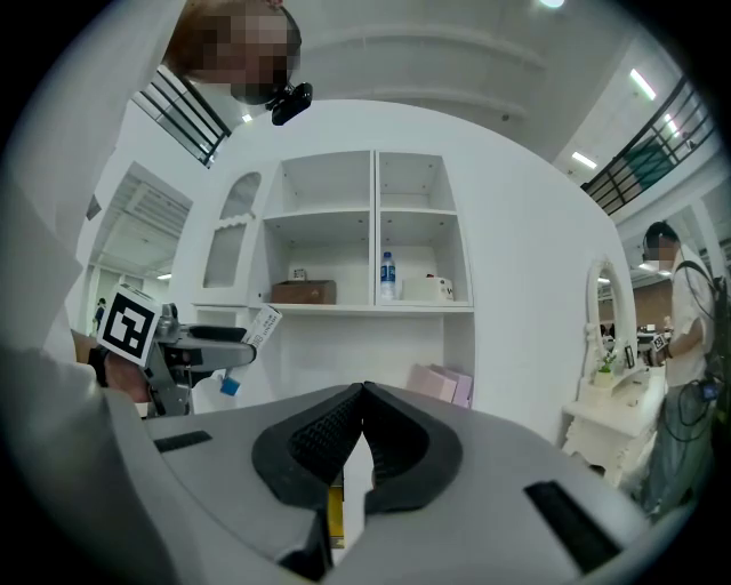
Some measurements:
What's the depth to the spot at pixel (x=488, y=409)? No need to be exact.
22 inches.
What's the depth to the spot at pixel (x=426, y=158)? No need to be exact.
Roughly 23 inches from the viewpoint.
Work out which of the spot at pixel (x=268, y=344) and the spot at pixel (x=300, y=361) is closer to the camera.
The spot at pixel (x=268, y=344) is nearer.
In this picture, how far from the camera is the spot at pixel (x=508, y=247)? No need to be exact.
Roughly 26 inches.
